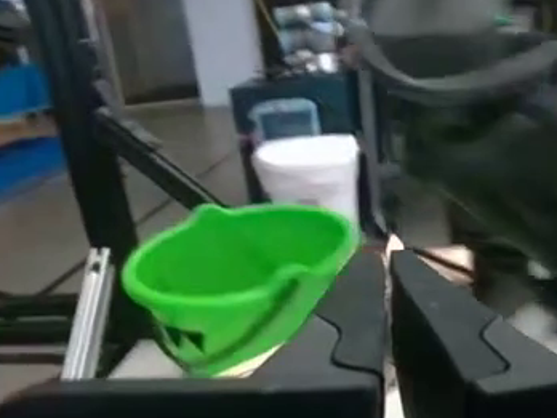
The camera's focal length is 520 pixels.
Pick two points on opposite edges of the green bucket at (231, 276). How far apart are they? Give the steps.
Actual span: about 15.6 cm
Edge pixels: (155, 331), (333, 213)
Apparent span = sqrt((333 - 155)^2 + (331 - 213)^2) = 214 px
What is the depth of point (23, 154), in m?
3.770
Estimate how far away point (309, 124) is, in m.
2.395
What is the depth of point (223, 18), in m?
4.423
